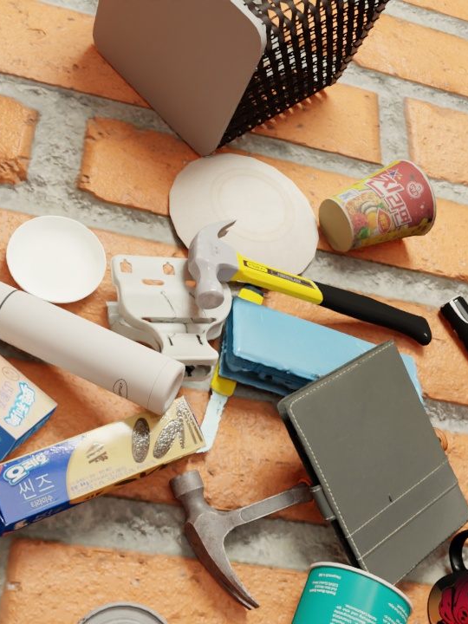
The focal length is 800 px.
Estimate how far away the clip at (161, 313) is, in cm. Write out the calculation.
Edge pixels: (184, 257), (185, 386)
Physical size ≈ 13.5 cm
Size in the image = √((185 − 184)² + (386 − 257)²) = 129 px
Distance = focal length × physical size / size in the image = 800 × 13.5 / 129 = 83.7 cm
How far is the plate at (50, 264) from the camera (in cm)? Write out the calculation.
Edge pixels: (5, 259), (106, 260)
Physical size ≈ 10.6 cm
Size in the image = √((106 − 5)² + (260 − 259)²) = 101 px
Distance = focal length × physical size / size in the image = 800 × 10.6 / 101 = 84.0 cm
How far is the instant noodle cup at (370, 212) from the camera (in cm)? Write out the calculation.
Edge pixels: (318, 217), (433, 193)
Physical size ≈ 14.2 cm
Size in the image = √((433 − 318)² + (217 − 193)²) = 117 px
Distance = focal length × physical size / size in the image = 800 × 14.2 / 117 = 97.1 cm
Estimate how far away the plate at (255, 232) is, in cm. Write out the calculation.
Edge pixels: (168, 193), (318, 231)
Physical size ≈ 18.2 cm
Size in the image = √((318 − 168)² + (231 − 193)²) = 155 px
Distance = focal length × physical size / size in the image = 800 × 18.2 / 155 = 93.9 cm
